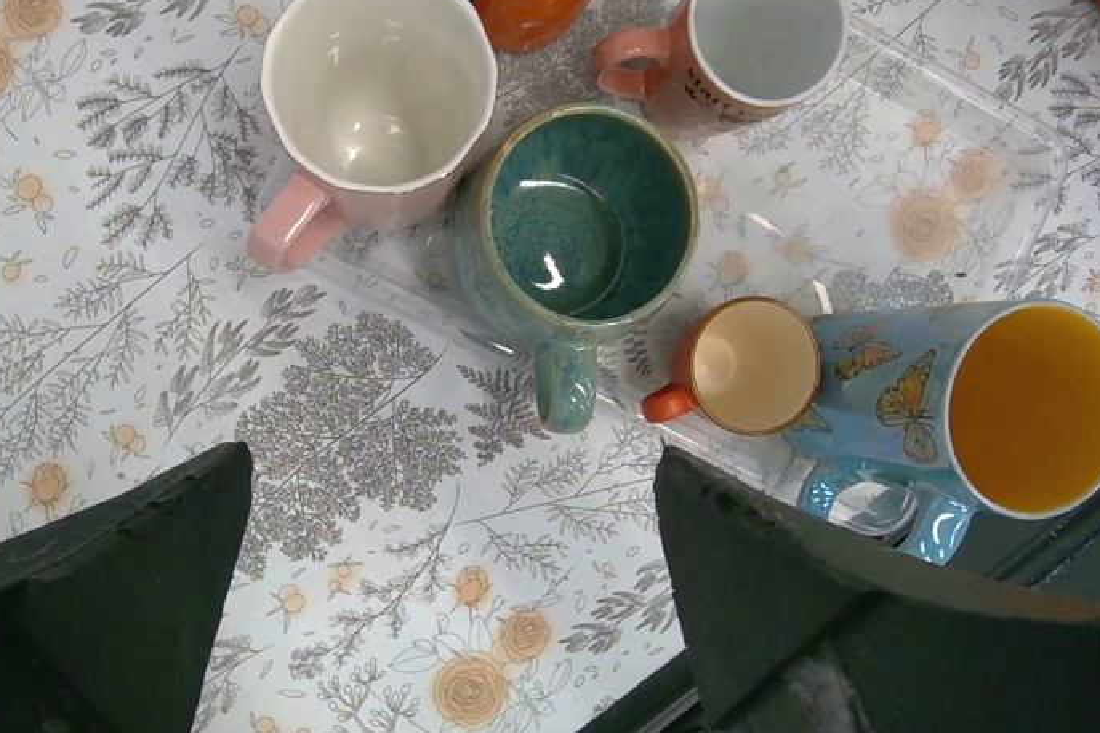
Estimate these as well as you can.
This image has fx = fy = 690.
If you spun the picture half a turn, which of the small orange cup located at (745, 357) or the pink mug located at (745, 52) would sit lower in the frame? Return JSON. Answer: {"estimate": "the pink mug"}
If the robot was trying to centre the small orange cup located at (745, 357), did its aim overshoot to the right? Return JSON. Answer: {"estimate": "no"}
